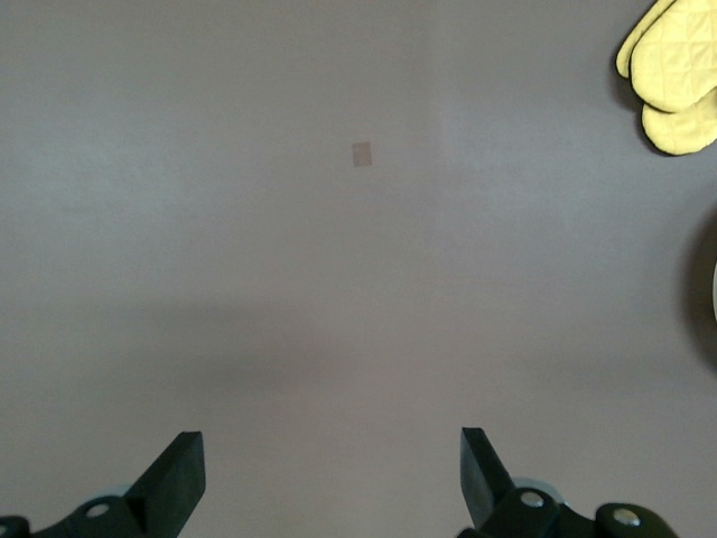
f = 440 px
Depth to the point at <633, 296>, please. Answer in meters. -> 0.561 m
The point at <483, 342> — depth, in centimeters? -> 57.3 cm
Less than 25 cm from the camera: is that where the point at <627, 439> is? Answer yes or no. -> no
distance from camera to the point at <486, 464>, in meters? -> 0.121 m
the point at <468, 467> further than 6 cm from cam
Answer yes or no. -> yes
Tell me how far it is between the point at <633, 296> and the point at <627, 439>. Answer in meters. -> 0.196 m
